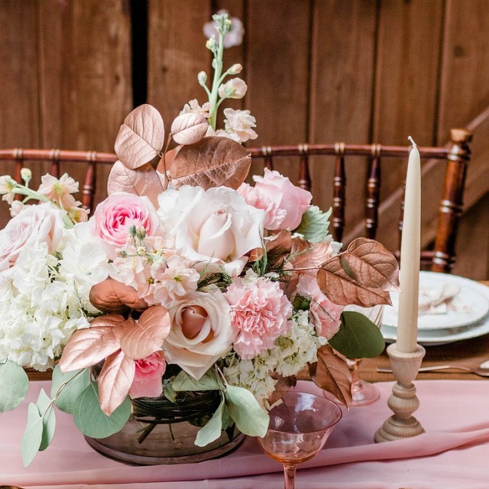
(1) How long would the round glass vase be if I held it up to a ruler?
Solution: ~17 cm.
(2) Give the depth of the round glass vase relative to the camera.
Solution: ~147 cm.
